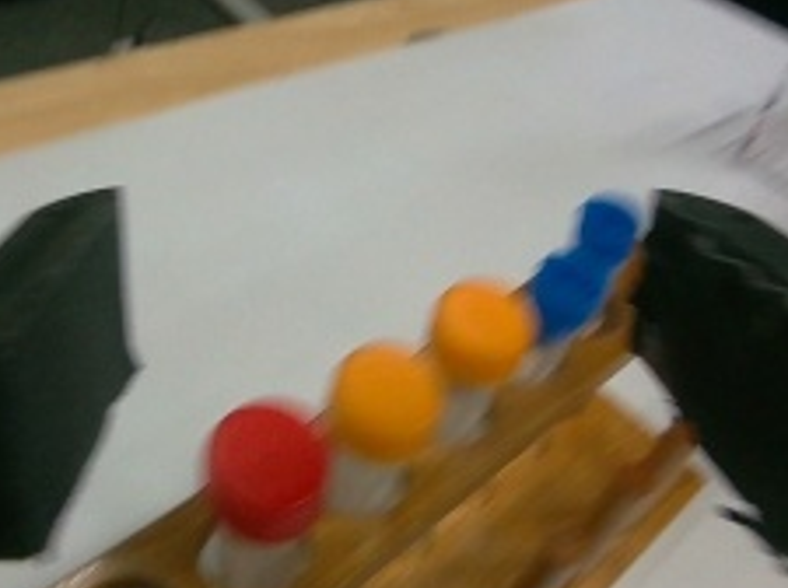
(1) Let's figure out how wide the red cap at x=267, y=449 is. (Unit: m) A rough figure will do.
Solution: I'd put it at 0.02 m.
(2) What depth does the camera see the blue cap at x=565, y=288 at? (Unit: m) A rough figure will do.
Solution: Somewhere near 0.17 m.
